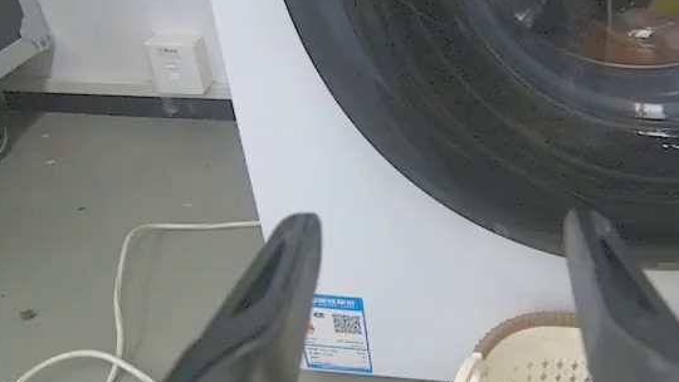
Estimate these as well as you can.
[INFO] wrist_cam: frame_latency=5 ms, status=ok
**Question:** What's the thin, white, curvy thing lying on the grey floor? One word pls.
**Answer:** Cable

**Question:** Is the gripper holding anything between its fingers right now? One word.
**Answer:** No

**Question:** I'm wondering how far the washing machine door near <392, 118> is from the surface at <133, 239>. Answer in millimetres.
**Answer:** 636 millimeters

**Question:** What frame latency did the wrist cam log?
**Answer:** The logged frame latency is 5 ms.

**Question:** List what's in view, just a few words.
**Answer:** Washing machine, basket, white cable, wall box, sticker, gripper fingers

